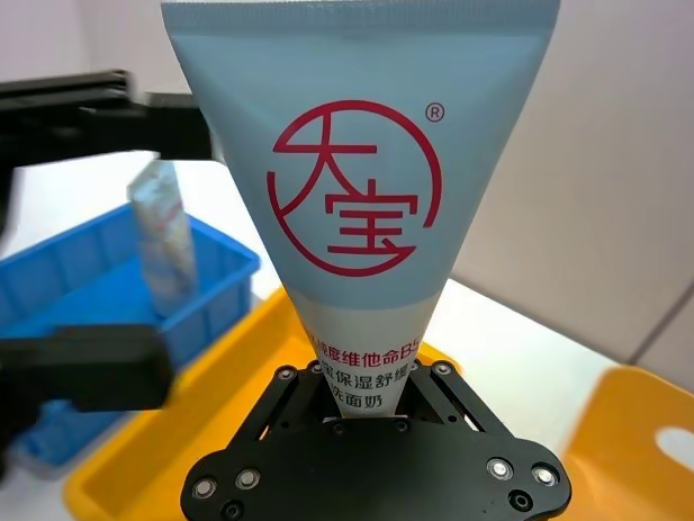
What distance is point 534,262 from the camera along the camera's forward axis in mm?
488

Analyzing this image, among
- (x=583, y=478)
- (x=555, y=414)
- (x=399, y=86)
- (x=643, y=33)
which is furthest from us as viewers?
(x=555, y=414)

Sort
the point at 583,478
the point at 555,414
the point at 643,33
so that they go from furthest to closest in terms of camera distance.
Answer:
the point at 555,414
the point at 583,478
the point at 643,33

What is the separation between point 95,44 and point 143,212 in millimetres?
551

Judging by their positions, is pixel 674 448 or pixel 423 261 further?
pixel 674 448

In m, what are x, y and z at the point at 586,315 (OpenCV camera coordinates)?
(0.263, 0.061, 0.484)

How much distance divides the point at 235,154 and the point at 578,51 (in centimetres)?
38.4

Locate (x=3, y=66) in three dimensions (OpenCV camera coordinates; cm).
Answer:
(-51.9, -29.3, 66.0)

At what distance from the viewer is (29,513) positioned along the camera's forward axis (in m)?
0.307

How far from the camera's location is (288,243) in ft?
0.307

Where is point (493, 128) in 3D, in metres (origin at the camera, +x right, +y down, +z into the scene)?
(0.027, -0.024, 0.082)

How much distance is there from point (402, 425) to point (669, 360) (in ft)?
1.519

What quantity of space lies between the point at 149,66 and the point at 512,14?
0.728m

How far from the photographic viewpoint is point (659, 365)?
46.2cm

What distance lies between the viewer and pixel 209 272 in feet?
1.537

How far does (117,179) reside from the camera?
24.58 inches

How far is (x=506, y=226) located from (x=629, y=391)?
21.0 centimetres

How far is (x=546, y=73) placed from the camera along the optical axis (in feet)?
1.279

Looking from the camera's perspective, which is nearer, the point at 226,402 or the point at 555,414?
the point at 226,402

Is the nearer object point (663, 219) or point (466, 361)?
point (663, 219)

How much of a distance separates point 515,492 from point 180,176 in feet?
2.136

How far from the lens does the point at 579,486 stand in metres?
0.371

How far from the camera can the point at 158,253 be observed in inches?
14.81
